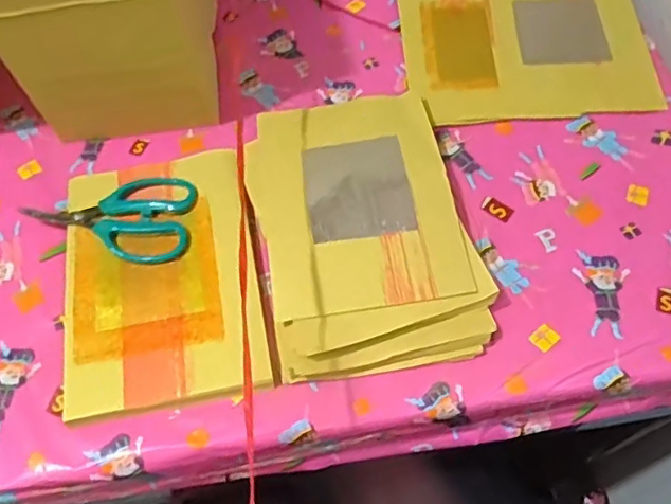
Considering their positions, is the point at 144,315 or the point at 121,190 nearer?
the point at 144,315

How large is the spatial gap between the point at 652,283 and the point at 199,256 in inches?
15.20

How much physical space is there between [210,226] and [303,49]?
24.9cm

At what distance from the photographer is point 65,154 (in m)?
0.612

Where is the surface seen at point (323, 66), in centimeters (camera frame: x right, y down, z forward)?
(-1.3, -20.1, 66.3)

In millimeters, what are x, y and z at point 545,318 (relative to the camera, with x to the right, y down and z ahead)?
(174, 55, 508)

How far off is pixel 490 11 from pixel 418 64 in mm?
114

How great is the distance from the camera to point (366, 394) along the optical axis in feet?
1.572

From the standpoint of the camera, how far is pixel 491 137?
1.966 ft

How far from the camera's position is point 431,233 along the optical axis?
512mm

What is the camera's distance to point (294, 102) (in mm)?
642

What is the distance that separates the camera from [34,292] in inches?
21.04

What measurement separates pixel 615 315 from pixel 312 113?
32.5 cm

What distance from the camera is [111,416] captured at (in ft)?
1.543

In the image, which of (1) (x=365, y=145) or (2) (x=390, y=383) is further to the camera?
(1) (x=365, y=145)

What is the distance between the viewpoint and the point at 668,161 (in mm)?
571

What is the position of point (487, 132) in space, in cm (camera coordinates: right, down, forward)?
(15.0, -11.7, 60.3)

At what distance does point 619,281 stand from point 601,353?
0.070 metres

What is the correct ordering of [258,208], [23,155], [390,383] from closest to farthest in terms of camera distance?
[390,383] → [258,208] → [23,155]

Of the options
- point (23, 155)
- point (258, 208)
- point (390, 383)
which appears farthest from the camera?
point (23, 155)

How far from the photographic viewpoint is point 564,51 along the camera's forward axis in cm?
66.1

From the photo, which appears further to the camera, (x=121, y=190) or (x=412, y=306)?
(x=121, y=190)

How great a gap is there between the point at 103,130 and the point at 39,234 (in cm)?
12.3
